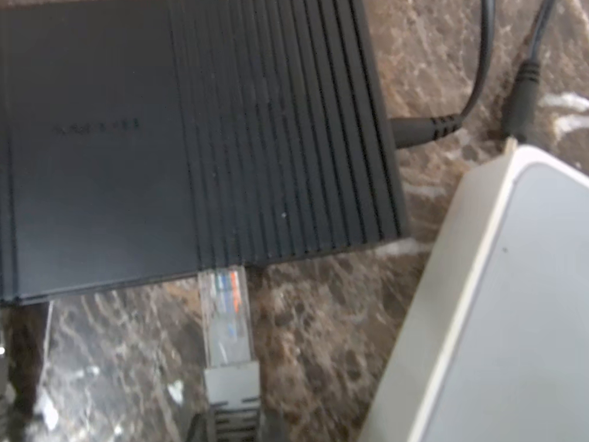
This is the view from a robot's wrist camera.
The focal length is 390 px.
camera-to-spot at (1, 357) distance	8.2 cm
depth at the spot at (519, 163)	11.4 cm
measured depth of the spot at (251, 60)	9.5 cm
